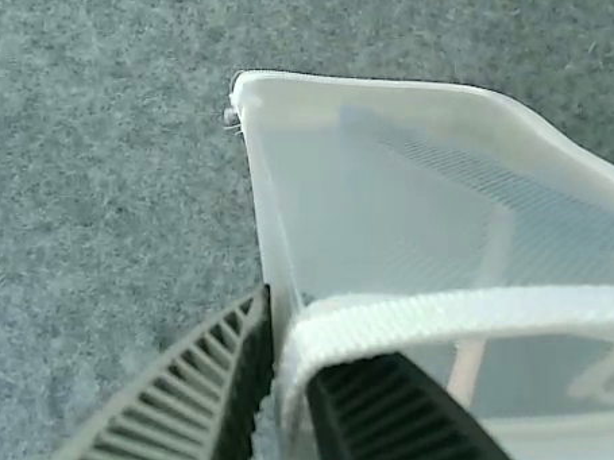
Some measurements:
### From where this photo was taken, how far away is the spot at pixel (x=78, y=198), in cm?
About 27.9 centimetres.

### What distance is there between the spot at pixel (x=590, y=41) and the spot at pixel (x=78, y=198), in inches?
Approximately 9.8 inches.

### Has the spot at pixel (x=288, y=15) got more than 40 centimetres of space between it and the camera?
No

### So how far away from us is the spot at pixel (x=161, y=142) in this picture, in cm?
I'd say 28.1 centimetres.

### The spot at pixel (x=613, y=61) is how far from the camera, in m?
The camera is 0.287 metres from the spot at pixel (x=613, y=61).

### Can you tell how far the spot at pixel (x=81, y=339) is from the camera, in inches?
10.8 inches.

